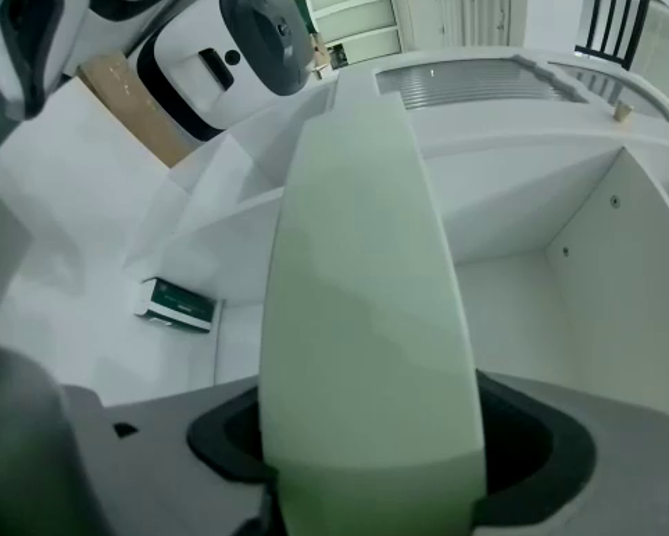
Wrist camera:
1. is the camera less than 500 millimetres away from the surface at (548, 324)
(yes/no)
Yes.
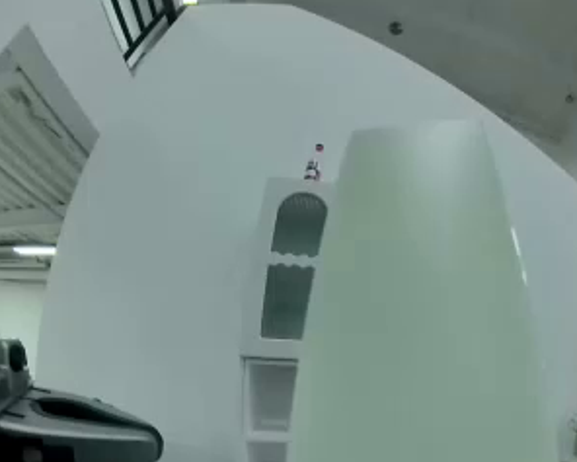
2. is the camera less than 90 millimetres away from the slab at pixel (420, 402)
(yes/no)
Yes.
